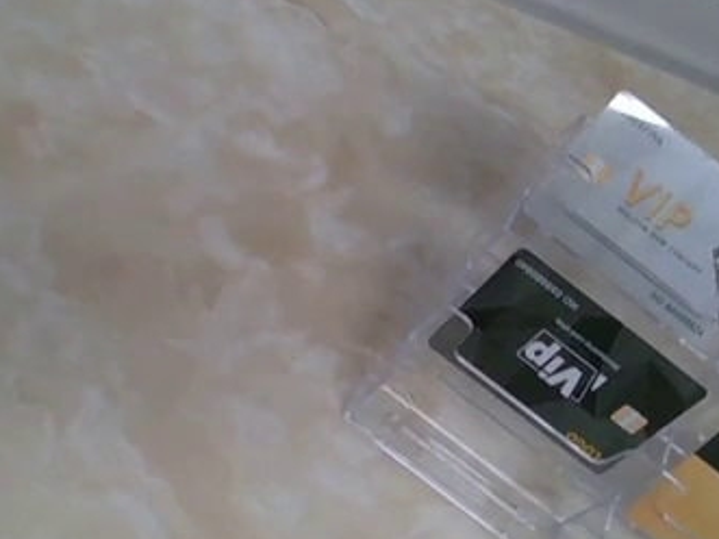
Q: Distance of the black card seen at <568, 359> from the lens?
A: 0.323 m
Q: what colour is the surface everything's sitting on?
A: Mottled beige and cream
Q: What's the as-the-crow-flies distance from the black card seen at <568, 359> to the surface at <604, 440>?
A: 0.037 m
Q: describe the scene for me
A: A clear plastic holder with several cards in its slots sits at the right side of the view. It rests on a marble-patterned surface, most of which is empty on the left. A plain grey area shows in the top right corner.
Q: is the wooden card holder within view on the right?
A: There's a card holder on the right, but it's clear plastic, not wood.
Q: Determine whether the white card seen at <665, 211> is located at a distance greater than 0.4 m from the camera.
A: no
Q: Say the depth of the surface at <266, 107>.
A: 0.384 m
